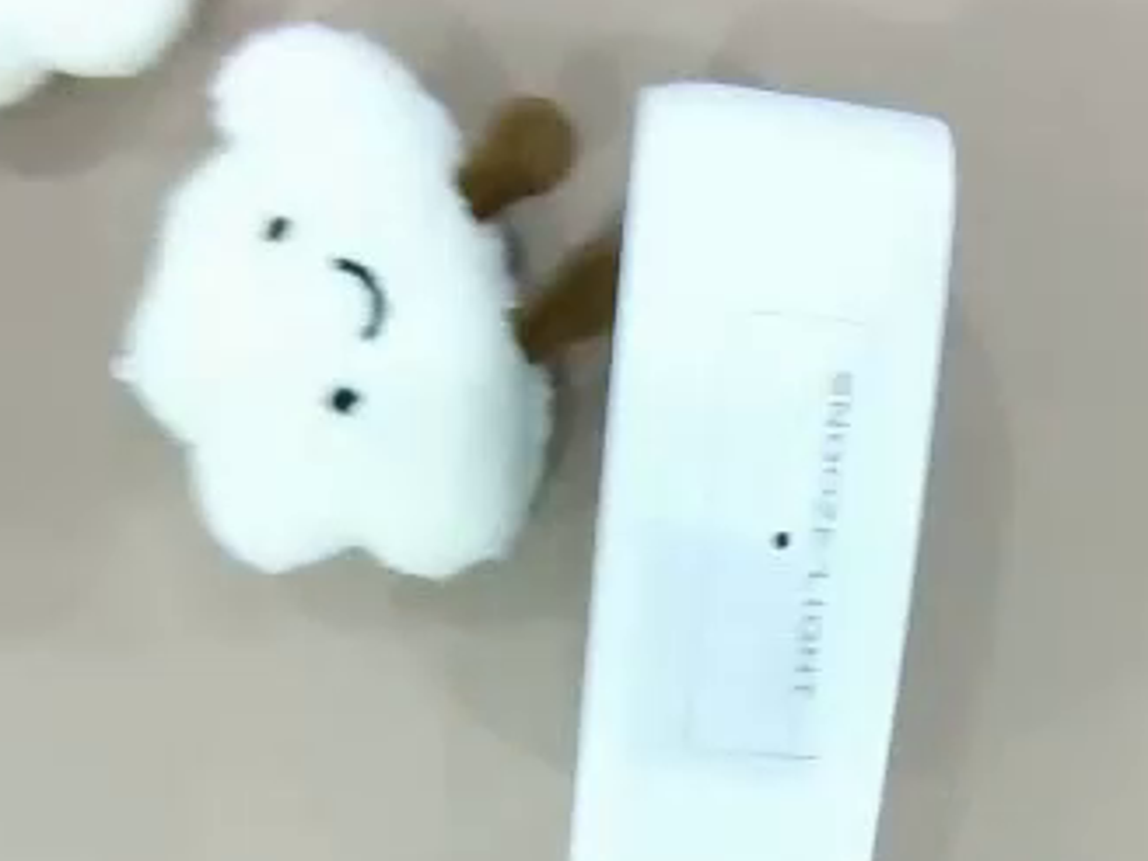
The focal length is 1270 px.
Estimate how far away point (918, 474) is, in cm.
18.4
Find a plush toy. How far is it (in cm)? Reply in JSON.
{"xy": [337, 344], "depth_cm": 21.1}
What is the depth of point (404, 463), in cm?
21.9
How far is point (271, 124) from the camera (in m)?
0.210
